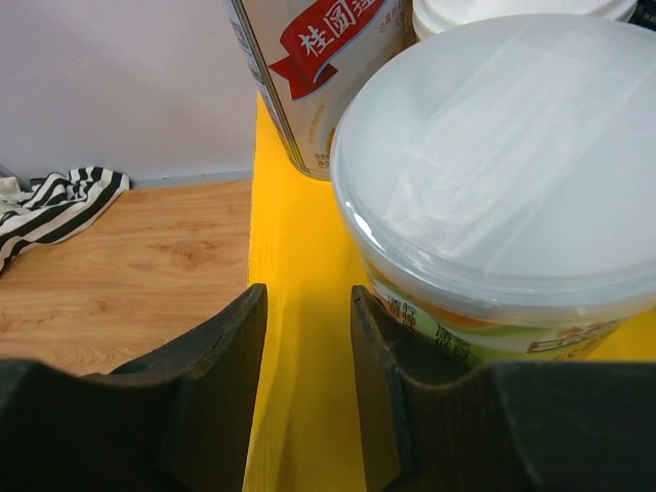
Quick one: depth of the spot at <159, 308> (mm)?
The camera is 606 millimetres from the spot at <159, 308>.
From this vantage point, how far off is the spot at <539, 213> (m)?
Estimated at 0.061 metres.
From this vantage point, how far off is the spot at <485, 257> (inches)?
2.4 inches from the camera.
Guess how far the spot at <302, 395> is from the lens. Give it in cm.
Approximately 14.5 centimetres.
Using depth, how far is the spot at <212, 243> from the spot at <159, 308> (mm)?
Looks like 128 millimetres.
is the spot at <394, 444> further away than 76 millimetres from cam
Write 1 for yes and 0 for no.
0
